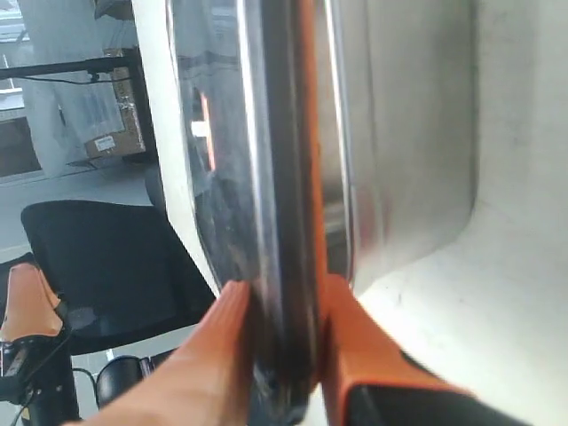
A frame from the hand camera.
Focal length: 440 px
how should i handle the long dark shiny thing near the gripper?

grip it gently but firmly, since its smooth surface could slip or scratch.

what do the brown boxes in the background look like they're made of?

cardboard

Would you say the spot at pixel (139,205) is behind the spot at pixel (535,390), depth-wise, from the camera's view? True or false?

True.

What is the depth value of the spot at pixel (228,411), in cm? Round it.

6

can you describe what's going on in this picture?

a pair of orange gripper fingers is up close to a long, dark, glossy object, with a shiny silver thing on a pale surface behind it. off to the left there's a black chair and another orange-tipped piece of equipment. some brown boxes sit further back in the room.

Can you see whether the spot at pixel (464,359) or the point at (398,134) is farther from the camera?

spot at pixel (464,359)

